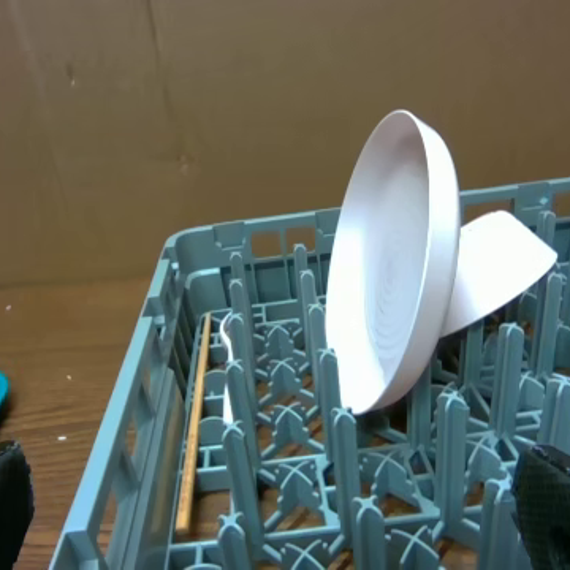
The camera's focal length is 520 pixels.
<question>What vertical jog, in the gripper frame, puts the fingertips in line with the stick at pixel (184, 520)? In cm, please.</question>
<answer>down 15.5</answer>
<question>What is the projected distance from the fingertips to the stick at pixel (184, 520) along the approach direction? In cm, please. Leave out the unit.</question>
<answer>12.1</answer>
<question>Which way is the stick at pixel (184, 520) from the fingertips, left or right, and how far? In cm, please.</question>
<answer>left 4.7</answer>
